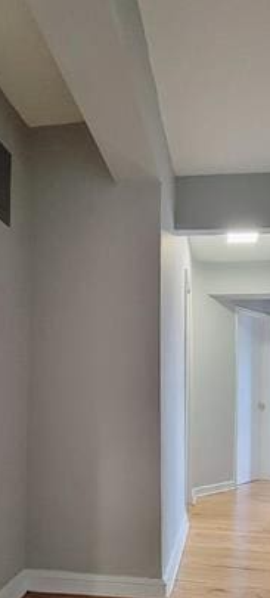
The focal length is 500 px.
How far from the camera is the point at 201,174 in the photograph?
11.5 ft

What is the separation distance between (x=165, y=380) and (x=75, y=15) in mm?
1806

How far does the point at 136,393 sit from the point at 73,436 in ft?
1.42

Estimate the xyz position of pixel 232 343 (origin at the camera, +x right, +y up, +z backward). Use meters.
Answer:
(1.10, -0.52, -5.65)

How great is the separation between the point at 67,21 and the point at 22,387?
1.71m

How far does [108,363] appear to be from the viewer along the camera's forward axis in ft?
8.97

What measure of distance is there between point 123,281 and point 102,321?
0.24 m

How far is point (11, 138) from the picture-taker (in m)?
2.78

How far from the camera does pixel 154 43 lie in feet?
7.62

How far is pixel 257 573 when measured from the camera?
283 cm

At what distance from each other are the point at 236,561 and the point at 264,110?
2.68m

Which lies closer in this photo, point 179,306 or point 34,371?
point 34,371

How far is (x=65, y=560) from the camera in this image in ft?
8.50

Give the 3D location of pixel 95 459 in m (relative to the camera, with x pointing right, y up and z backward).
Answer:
(-0.22, -0.89, -2.66)

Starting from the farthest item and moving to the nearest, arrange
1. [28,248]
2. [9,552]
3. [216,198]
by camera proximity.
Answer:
[216,198]
[28,248]
[9,552]

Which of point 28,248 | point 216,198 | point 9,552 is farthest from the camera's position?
point 216,198

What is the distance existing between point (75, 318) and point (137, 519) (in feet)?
3.78

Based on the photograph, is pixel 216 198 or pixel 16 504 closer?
pixel 16 504

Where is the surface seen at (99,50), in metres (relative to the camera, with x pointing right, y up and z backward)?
(-0.12, 0.82, -1.88)

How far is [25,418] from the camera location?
2746 mm

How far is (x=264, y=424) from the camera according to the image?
249 inches

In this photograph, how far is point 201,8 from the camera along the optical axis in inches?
83.4

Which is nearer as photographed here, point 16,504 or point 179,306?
point 16,504
